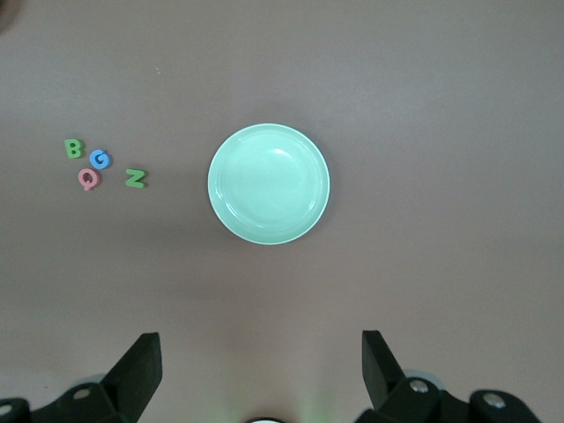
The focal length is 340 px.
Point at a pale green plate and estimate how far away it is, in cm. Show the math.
Pixel: (269, 183)
Edges: (207, 184), (330, 184)
Size in the image = 330 - 207 = 123 px
Physical size ≈ 20.1 cm
Depth = focal length * physical size / size in the image = 340 * 20.1 / 123 = 55.6 cm
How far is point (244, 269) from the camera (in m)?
0.616
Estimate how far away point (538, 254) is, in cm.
59.0
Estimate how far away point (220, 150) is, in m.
0.547
